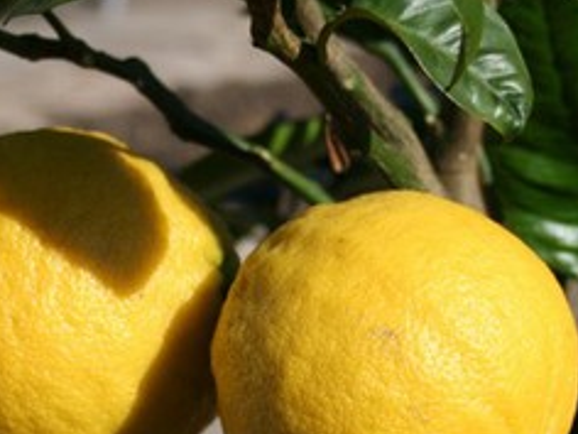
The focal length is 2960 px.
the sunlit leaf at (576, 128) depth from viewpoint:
24.9 in
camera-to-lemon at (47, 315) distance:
23.0 in
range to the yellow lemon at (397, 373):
22.1 in
